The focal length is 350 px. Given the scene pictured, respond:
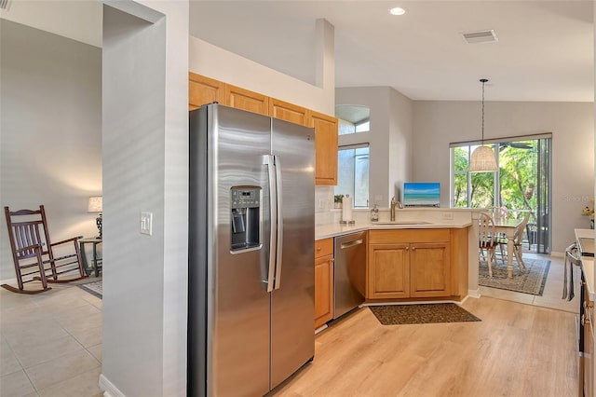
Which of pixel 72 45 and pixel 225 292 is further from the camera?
pixel 72 45

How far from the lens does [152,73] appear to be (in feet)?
5.98

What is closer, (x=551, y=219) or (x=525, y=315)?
(x=525, y=315)

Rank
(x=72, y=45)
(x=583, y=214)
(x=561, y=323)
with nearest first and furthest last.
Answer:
1. (x=561, y=323)
2. (x=72, y=45)
3. (x=583, y=214)

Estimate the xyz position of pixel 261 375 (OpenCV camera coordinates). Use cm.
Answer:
(-21, 102, 202)

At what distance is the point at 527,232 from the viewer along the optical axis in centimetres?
714

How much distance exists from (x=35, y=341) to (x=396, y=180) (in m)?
6.27

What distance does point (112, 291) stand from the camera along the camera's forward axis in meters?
2.14

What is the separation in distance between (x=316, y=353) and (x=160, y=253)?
154cm

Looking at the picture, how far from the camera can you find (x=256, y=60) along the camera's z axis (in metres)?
5.29

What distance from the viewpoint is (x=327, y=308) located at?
3.05 meters

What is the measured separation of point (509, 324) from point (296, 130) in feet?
8.98

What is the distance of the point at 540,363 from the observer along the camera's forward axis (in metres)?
2.52

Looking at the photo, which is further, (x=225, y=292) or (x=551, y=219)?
(x=551, y=219)

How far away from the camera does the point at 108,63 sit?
7.11 feet

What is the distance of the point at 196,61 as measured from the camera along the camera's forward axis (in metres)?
2.66

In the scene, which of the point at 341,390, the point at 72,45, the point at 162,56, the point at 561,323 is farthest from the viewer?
the point at 72,45

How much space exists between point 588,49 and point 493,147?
366 centimetres

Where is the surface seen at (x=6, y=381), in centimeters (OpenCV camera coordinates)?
(-196, 123, 234)

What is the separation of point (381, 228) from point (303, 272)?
154 centimetres

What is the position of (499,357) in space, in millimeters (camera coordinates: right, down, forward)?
(1512, 1191, 2619)

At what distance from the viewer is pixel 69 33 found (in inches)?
195

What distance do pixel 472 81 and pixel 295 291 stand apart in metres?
5.20
